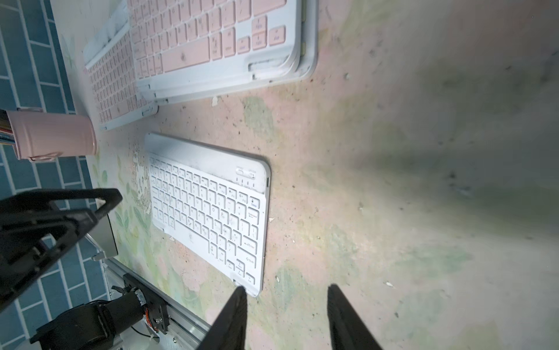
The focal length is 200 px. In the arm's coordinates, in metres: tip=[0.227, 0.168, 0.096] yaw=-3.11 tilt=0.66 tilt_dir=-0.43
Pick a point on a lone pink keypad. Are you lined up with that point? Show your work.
Lone pink keypad: pixel (115, 75)
Going straight down, the gripper lands at: (341, 229)
Gap right in the image ≈ -0.408 m
Gap up in the image ≈ 0.173 m
Image right, in the arm's axes = (cos(yaw), sin(yaw)) = (cos(-3.11), sin(-3.11)) = (-1.000, -0.032)
Image up, in the arm's axes = (-sin(yaw), cos(yaw)) = (0.032, -1.000)
Move = gap right × image right + gap up × image up = -0.408 × (-1.000, -0.032) + 0.173 × (0.032, -1.000) = (0.414, -0.160) m
Target = tip + move = (0.227, 0.168) + (0.414, -0.160) = (0.641, 0.008) m
Distance to move = √(0.414² + (-0.160)²) = 0.444 m
Lined up (within 0.02 m)? 0.444 ≥ 0.02, so no
